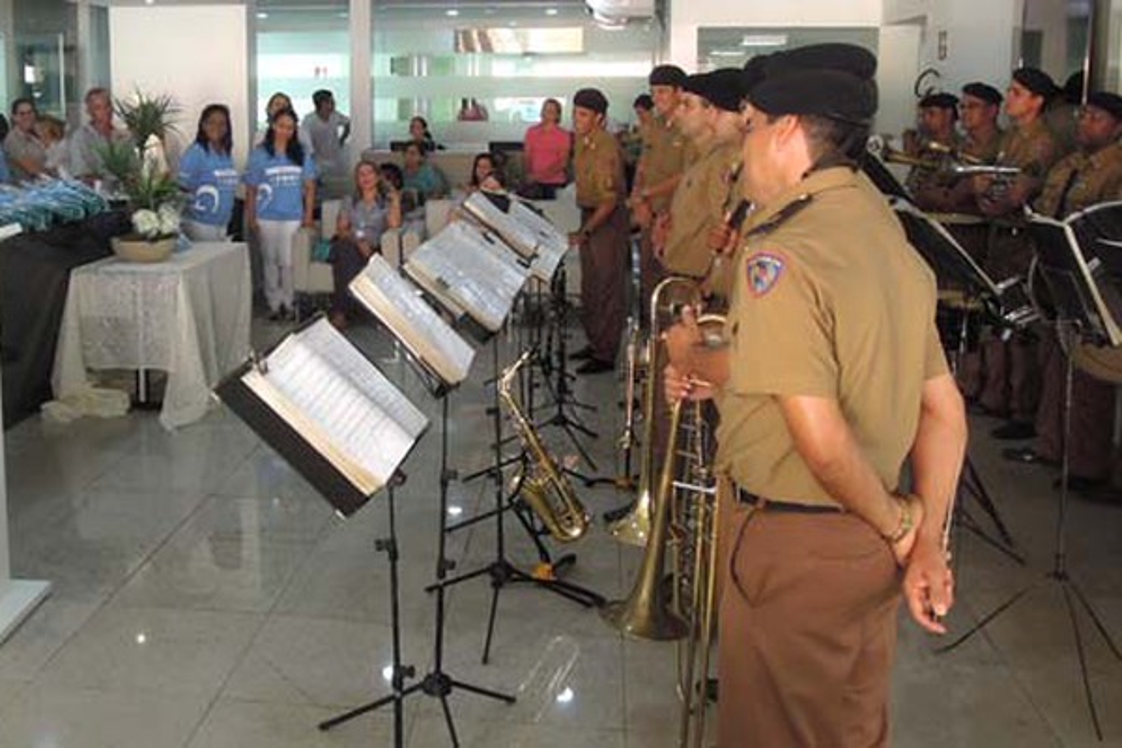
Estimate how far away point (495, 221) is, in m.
4.30
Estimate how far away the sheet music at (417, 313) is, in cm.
286.3
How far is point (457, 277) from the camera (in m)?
3.47
